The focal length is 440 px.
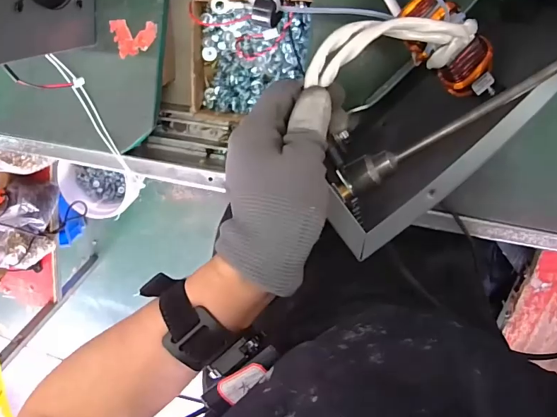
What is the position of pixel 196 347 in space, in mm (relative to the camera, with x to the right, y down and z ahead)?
(-46, 84, 249)

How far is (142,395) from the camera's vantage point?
0.258 m

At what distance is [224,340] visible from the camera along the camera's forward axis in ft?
0.833

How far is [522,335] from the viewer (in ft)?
1.874

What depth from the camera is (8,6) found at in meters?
0.268

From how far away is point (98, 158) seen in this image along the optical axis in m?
0.484

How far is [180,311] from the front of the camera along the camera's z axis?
0.826 feet

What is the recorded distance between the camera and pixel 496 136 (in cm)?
24.3

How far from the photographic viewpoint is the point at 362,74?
0.425 meters

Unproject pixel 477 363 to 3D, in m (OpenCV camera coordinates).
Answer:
(0.117, 0.088, 0.220)

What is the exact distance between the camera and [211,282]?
0.251 metres
